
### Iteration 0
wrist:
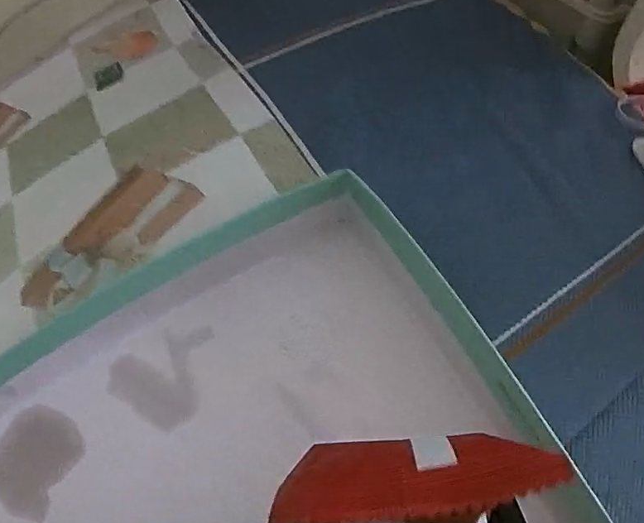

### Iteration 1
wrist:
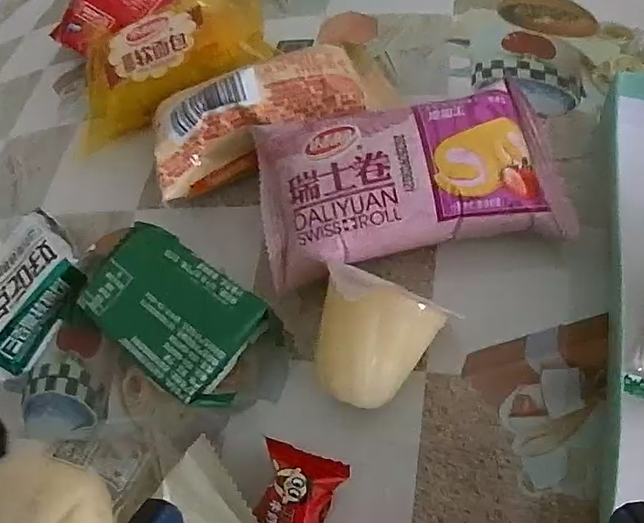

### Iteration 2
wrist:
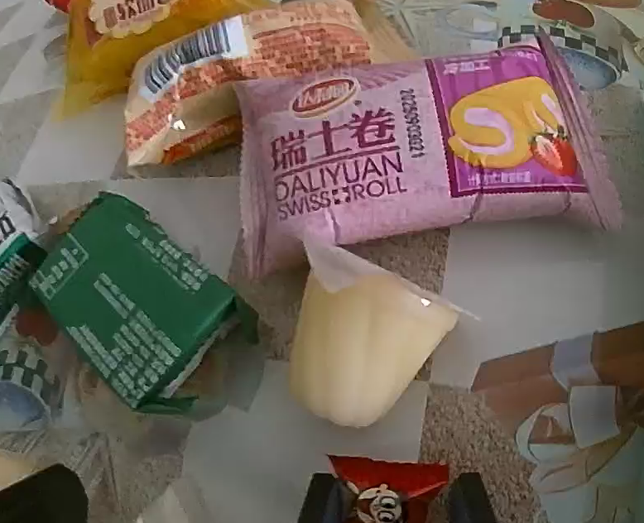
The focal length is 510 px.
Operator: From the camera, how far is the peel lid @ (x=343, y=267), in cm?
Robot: That's 10.5cm.
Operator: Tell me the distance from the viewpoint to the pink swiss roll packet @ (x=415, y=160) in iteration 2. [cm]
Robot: Approximately 12.6cm.
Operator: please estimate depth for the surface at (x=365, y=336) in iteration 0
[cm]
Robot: Somewhere near 19.4cm.
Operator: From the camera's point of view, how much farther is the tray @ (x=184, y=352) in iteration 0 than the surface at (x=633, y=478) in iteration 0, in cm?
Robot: 4.6cm more distance.
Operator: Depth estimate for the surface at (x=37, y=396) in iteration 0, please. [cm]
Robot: The depth is 19.6cm.
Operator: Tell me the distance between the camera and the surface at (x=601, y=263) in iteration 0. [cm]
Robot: Around 20.5cm.
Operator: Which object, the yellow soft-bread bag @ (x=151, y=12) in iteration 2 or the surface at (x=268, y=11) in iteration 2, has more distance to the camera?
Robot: The yellow soft-bread bag @ (x=151, y=12) in iteration 2, by depth.
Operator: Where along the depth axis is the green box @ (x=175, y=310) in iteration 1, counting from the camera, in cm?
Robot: About 16.5cm.
